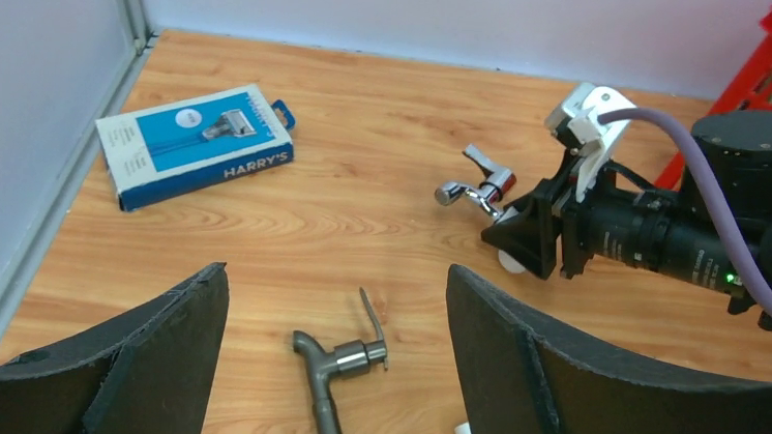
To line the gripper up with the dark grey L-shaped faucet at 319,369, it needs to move 17 millimetres left.
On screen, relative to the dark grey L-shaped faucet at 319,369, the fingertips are higher.
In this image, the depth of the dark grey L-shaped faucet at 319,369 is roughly 366 millimetres.
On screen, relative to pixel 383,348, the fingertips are higher.
